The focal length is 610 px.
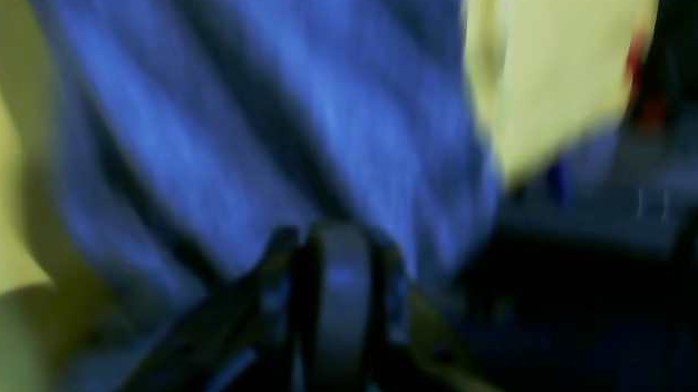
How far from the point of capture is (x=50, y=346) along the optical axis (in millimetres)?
151

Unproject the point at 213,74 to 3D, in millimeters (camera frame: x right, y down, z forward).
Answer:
(-35, -30, 158)

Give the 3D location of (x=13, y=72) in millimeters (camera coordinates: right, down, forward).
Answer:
(-76, -28, 138)

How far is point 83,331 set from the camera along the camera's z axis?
0.152 metres

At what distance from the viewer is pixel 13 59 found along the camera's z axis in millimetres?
138

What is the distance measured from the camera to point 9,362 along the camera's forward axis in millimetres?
147

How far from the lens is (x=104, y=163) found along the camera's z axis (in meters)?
0.143

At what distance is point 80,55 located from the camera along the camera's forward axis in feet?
0.445

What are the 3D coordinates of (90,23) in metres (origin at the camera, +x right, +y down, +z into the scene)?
(-0.057, -0.037, 0.136)

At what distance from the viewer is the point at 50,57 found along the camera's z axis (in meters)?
0.139

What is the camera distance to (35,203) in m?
0.145

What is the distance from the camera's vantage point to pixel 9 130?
0.141 meters
